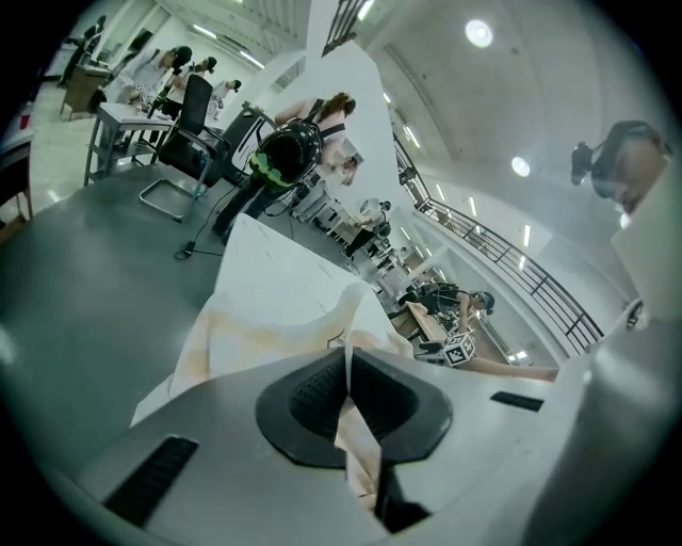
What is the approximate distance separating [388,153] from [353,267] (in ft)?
9.332

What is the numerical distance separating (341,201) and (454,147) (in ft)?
18.001

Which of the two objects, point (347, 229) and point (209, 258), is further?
point (347, 229)

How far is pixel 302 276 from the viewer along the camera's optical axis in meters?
0.436

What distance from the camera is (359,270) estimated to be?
12.938 feet

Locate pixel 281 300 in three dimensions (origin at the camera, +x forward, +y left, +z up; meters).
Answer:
(0.322, 0.129, -0.062)

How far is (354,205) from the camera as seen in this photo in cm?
391.4

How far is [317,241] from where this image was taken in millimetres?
2997

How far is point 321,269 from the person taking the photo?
0.554m

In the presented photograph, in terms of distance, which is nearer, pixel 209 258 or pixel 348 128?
pixel 209 258

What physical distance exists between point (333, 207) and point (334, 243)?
34.23 inches

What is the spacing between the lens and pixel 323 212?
3588 mm

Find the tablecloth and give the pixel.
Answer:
(362,321)

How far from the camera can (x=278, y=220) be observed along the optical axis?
92.15 inches

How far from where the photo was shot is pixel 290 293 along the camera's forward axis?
0.354m

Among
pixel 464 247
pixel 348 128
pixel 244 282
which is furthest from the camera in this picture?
pixel 464 247

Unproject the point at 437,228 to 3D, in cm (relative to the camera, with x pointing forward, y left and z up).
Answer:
(483.5, -309.9, 138.1)

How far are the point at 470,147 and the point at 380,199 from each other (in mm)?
4326
